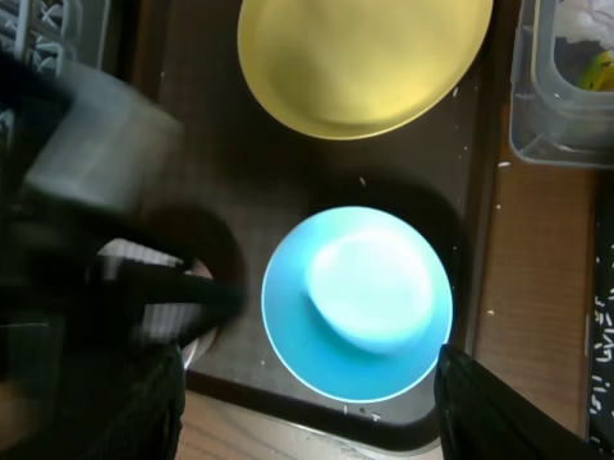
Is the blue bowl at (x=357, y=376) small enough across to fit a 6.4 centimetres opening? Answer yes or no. no
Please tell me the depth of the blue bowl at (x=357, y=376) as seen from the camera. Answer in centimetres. Relative to the camera, the blue bowl at (x=357, y=376) sits at a depth of 28.1 centimetres.
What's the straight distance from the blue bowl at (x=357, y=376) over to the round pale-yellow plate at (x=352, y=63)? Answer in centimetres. A string stretched from the blue bowl at (x=357, y=376) to the round pale-yellow plate at (x=352, y=63) would measure 22.6 centimetres.
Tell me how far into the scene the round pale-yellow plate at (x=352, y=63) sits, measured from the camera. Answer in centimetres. The round pale-yellow plate at (x=352, y=63) has a depth from the camera of 31.1 centimetres.
